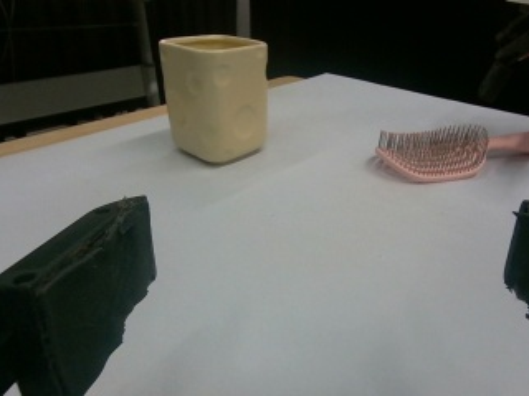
[request] Which side of the frame, right or left, is free of the pink hairbrush?
[reply] Left.
[request] If the robot kept only the left half of the image, would the pink hairbrush still be visible?
[reply] No.
[request] Suppose the picture is drawn on a screen starting at its bottom row. Which shows up first, the pink hairbrush or the cup?
[reply] The pink hairbrush.
[request] Measuring in pixels up from the bottom edge of the photo, is the pink hairbrush at a greater height than the cup?
[reply] No.
